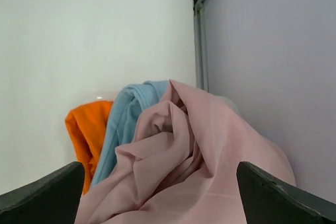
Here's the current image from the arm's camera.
Report the depth value at the trousers at [186, 196]. (Unit: centimeters)
Answer: 19.5 cm
Hey, is the hand aimed at the trousers at [186, 196] to within about 3 cm? True or false?
Answer: false
